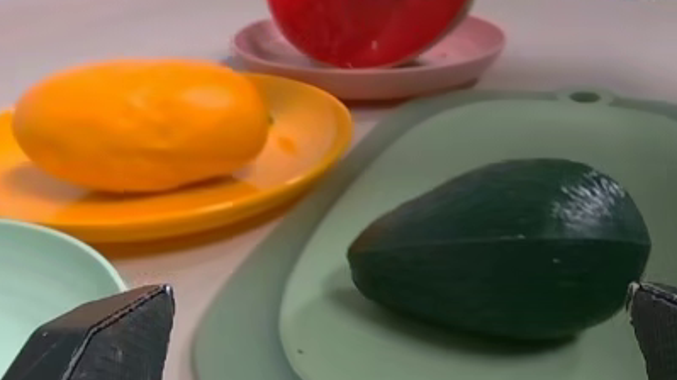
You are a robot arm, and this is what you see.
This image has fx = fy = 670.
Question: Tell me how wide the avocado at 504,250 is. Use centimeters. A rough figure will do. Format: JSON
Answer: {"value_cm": 5}

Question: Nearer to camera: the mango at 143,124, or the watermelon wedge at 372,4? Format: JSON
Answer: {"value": "mango"}

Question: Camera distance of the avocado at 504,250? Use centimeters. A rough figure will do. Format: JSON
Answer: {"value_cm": 19}

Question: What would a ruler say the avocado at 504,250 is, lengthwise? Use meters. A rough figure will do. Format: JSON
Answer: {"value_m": 0.09}

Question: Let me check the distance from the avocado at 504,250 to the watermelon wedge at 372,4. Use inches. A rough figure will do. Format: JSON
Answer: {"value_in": 12}

